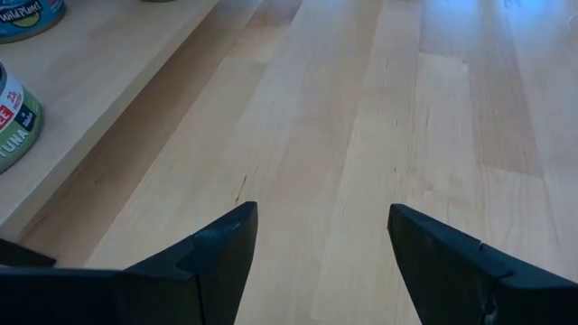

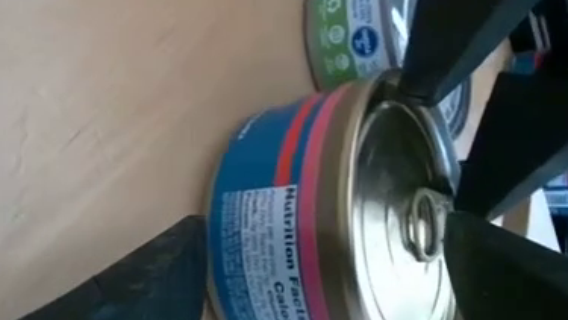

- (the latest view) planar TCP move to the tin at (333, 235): right by 3 millimeters, up by 3 millimeters
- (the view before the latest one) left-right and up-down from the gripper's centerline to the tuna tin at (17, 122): left by 161 millimeters, up by 24 millimeters
